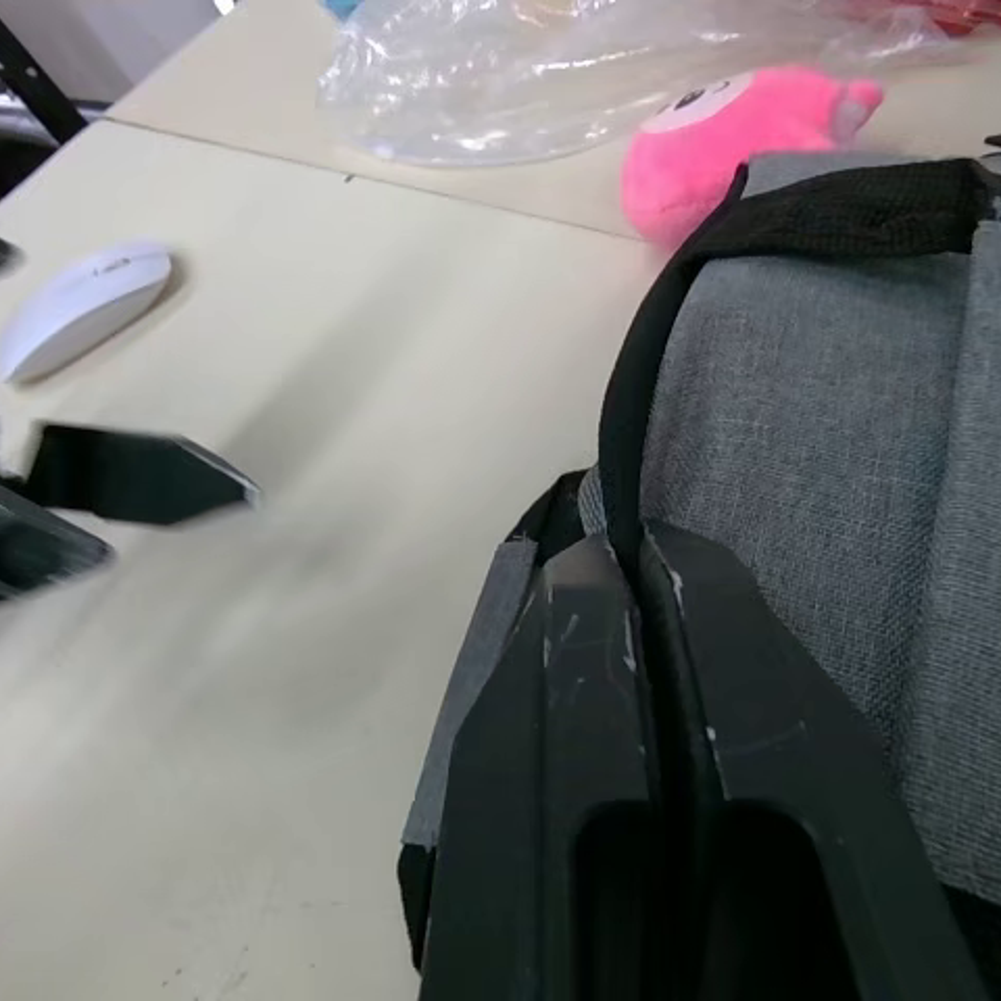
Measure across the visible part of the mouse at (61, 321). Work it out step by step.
Actual size: about 10.6 cm
Edge pixels: (0, 361), (170, 251)
Size in the image = sqrt((170 - 0)^2 + (361 - 251)^2) = 202 px
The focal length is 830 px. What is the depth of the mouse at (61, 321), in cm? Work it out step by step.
Distance = focal length * actual size / size in the image = 830 * 10.6 / 202 = 43.6 cm
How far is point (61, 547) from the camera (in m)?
0.17
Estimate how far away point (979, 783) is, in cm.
8.0
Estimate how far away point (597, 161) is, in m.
0.37
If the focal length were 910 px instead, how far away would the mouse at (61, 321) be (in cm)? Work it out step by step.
Distance = focal length * actual size / size in the image = 910 * 10.6 / 202 = 47.8 cm
